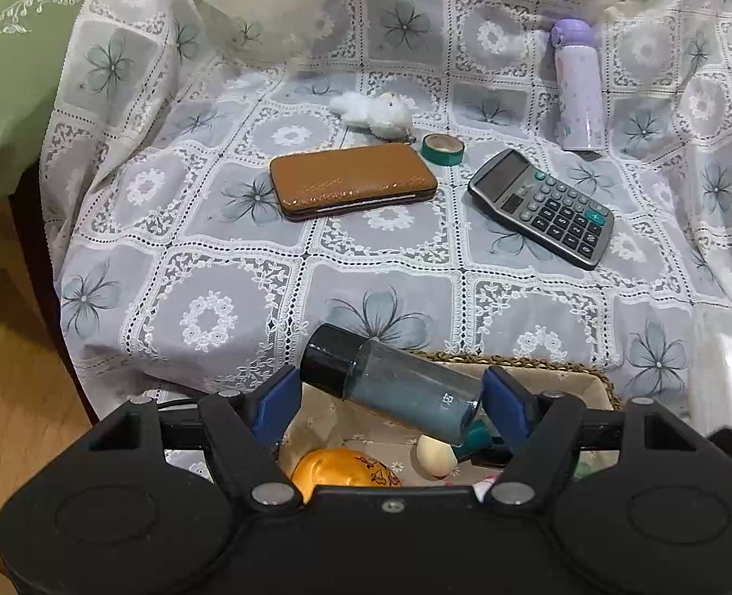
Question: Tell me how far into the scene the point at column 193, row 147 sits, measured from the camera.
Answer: Approximately 38 cm.

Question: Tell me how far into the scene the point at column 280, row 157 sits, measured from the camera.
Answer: Approximately 36 cm.

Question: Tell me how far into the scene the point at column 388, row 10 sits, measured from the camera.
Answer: Approximately 42 cm.

